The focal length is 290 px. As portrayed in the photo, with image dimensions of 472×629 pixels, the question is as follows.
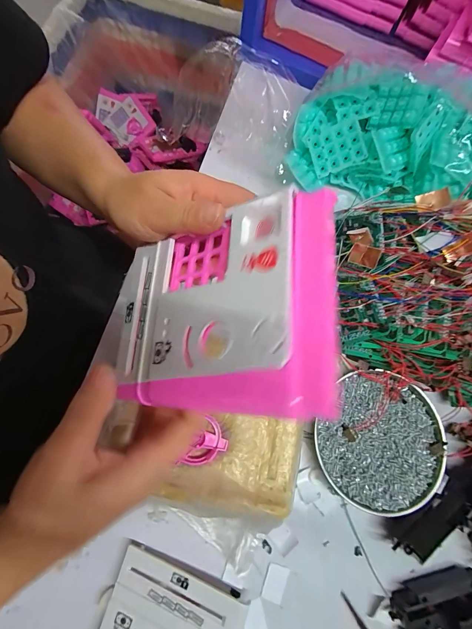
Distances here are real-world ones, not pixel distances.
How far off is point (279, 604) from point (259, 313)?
0.298m

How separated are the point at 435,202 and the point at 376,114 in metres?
0.135

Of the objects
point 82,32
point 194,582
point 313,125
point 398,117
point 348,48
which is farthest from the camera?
point 82,32

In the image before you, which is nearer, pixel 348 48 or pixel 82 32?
pixel 348 48

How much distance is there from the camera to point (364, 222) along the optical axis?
1.090ft

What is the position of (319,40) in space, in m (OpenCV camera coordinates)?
(0.129, -0.420, 0.440)

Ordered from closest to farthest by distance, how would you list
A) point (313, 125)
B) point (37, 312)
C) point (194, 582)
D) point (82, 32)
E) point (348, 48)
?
point (194, 582) → point (37, 312) → point (313, 125) → point (348, 48) → point (82, 32)

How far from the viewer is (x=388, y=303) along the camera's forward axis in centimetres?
30.2

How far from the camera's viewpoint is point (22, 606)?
256 mm

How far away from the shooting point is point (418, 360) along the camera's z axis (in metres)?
0.301

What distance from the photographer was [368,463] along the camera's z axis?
0.972 ft

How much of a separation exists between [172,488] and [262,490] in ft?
0.276

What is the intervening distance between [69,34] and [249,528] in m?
1.253

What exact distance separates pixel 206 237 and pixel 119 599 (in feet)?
1.047

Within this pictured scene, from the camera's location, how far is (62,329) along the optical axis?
0.991 ft

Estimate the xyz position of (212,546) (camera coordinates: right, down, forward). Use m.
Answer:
(-0.022, 0.224, 0.278)

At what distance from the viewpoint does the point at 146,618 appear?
0.247 m

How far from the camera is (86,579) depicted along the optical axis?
26.4 centimetres

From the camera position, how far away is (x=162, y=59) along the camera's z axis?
977mm

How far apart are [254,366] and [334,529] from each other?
25.8 centimetres

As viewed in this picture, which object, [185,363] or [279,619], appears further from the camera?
[279,619]

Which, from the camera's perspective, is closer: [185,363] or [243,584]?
[185,363]

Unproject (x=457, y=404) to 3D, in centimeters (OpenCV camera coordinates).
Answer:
(24.3, 9.8, 31.5)
